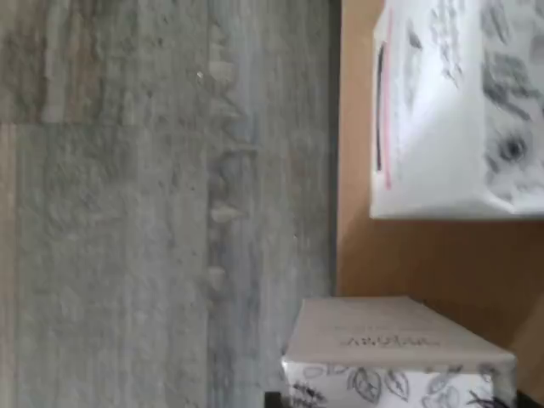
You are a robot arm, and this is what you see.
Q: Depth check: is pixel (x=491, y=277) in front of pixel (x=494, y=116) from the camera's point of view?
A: no
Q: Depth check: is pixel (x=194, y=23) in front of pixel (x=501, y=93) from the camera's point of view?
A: no
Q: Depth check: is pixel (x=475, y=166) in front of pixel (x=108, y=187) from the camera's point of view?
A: yes
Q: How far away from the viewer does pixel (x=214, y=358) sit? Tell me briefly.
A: In this image, the depth of pixel (x=214, y=358) is roughly 38.8 cm.
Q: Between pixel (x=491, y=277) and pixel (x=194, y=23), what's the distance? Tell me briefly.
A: Taking depth into account, pixel (x=491, y=277) and pixel (x=194, y=23) are 28.2 cm apart.
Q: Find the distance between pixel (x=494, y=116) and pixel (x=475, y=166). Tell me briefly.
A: distance from pixel (x=494, y=116) to pixel (x=475, y=166) is roughly 1.5 cm
